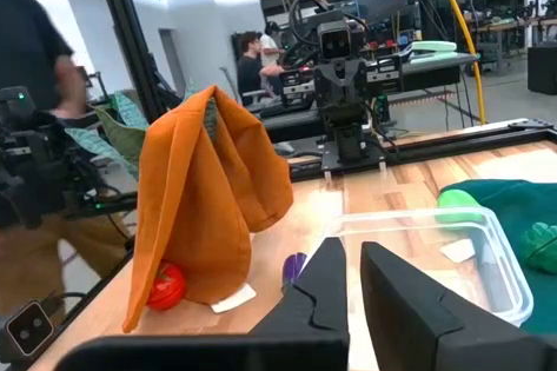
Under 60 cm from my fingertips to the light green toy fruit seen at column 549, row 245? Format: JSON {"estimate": true}
